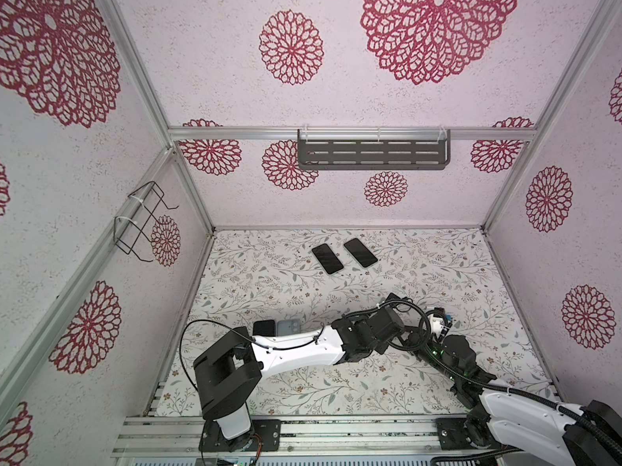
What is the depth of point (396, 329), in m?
0.623
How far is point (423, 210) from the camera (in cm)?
122.7
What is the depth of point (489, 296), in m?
1.031
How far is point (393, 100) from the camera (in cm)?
88.2
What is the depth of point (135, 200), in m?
0.786
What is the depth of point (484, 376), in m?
0.656
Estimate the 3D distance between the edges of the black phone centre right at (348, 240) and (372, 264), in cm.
14.4
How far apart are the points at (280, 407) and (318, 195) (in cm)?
75.1
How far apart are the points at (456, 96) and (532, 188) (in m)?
0.425
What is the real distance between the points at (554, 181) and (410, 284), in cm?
55.2
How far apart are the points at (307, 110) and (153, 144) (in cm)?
48.6
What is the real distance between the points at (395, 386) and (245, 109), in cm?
93.9
